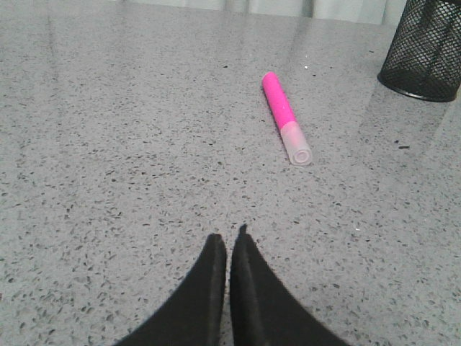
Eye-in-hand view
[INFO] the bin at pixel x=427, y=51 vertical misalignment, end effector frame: up by 2 inches
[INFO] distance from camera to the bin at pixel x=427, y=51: 14 inches
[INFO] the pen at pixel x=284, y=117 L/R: right
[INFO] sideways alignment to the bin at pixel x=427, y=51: right by 8 inches
